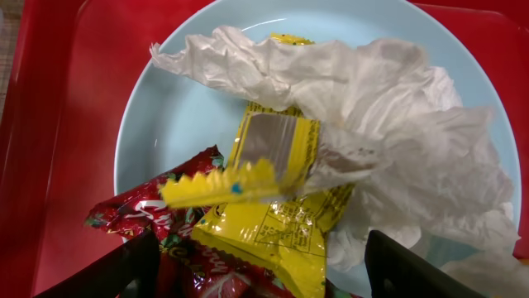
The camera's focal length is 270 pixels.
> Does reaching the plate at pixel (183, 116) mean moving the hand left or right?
left
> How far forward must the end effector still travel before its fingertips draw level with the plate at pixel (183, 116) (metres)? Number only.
0.058
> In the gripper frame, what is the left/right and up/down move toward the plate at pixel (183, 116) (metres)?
left: 0.040, up: 0.028
